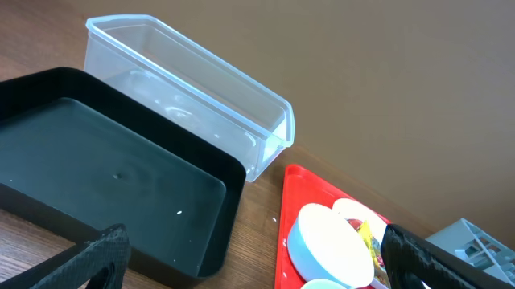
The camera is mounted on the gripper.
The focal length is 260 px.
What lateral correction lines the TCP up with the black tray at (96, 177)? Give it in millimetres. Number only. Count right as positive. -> -170
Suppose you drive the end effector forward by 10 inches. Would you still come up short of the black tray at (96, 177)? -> No.
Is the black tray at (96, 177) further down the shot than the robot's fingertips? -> No.
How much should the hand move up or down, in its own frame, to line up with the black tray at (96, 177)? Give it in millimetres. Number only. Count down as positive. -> 78
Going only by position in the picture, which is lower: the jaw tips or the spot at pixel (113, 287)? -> The spot at pixel (113, 287).
